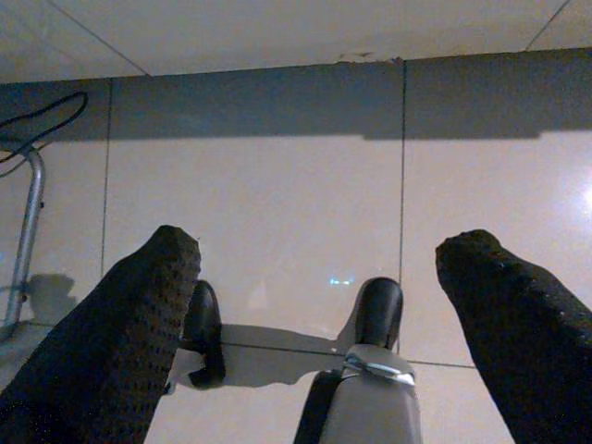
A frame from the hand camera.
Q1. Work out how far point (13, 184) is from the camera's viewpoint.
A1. Roughly 79.6 centimetres.

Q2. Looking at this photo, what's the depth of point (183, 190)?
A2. Roughly 71.0 centimetres.

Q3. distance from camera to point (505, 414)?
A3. Roughly 7.5 centimetres.

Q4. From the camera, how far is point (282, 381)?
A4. Roughly 65.7 centimetres.

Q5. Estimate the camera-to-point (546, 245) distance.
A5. Roughly 57.7 centimetres.

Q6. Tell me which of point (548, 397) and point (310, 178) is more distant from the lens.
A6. Point (310, 178).

